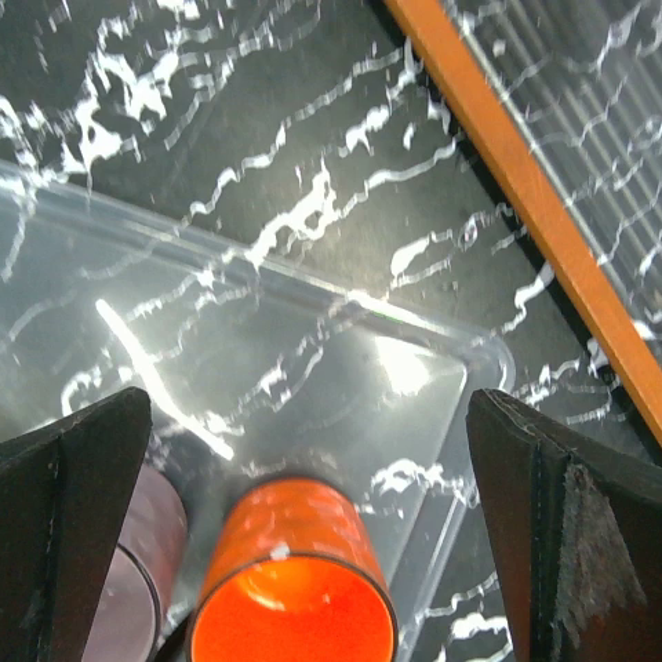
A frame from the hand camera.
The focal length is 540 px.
Numbering the items starting from the image's right edge, which gets number 1, the orange-red cup @ column 295, row 595 or the mauve cup @ column 138, row 578? the orange-red cup
If the image is cropped to the columns between its left edge and the mauve cup @ column 138, row 578's center, is the orange-red cup @ column 295, row 595's center inside the crop? no
